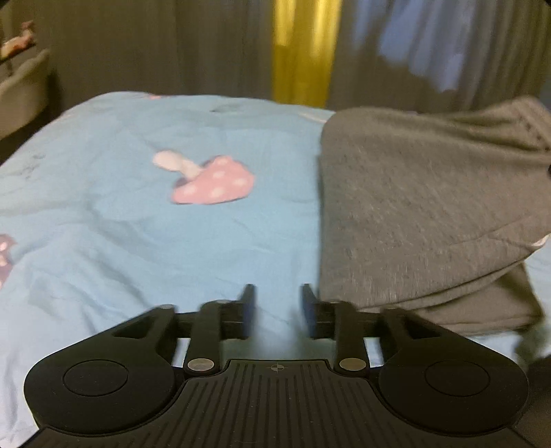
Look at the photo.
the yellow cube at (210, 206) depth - can't see any yellow cube
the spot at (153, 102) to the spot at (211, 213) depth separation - 20.7cm
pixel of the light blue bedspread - (145, 221)
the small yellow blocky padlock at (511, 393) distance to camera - small yellow blocky padlock not found
